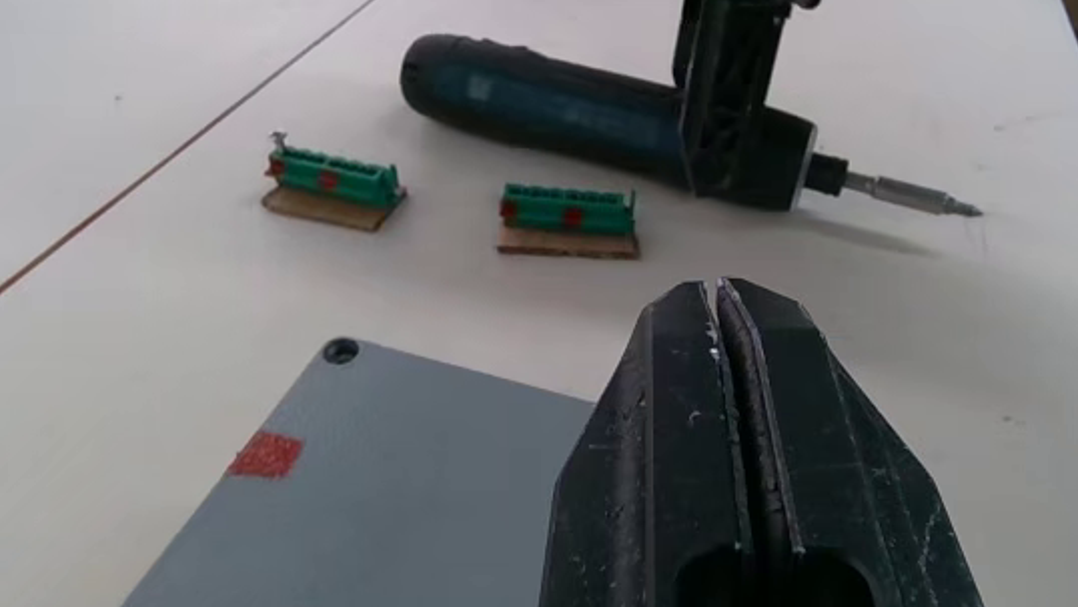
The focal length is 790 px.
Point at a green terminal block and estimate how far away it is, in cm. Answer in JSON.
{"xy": [546, 209], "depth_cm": 28.3}
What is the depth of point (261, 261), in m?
0.273
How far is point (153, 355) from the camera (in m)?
0.238
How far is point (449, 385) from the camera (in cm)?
16.8
